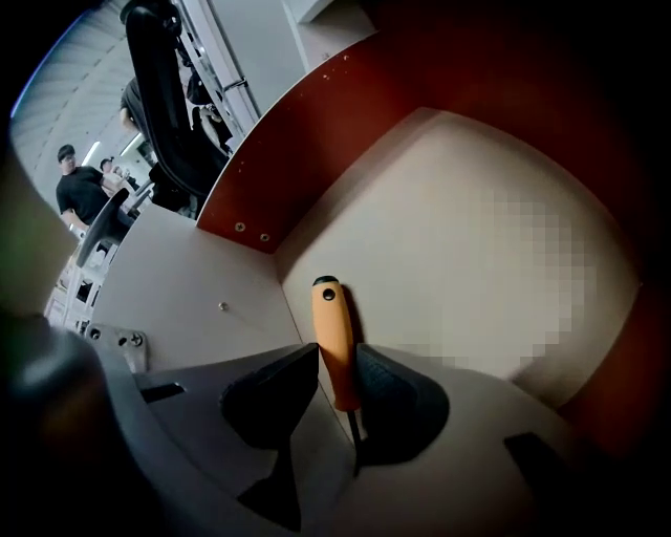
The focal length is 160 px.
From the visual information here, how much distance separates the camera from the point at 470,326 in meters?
0.07

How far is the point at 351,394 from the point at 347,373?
0.71 inches

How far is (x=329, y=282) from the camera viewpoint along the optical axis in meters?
0.11

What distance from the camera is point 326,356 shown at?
0.316ft

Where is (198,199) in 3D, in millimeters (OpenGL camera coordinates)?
(-375, 181, -330)

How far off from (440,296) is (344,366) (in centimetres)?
7.5

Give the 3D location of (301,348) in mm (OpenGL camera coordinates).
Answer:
(-22, -51, -91)

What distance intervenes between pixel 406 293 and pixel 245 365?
9.8 cm

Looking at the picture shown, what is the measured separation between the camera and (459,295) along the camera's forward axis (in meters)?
0.08

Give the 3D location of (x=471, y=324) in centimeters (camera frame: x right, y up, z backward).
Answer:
(7.4, -3.2, -7.0)

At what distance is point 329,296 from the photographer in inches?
4.25

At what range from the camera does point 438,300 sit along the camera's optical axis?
0.275 feet

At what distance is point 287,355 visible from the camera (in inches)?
3.04

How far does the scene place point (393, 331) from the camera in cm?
9.7

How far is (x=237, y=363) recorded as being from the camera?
0.203ft

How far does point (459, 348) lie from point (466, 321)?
0.052 ft
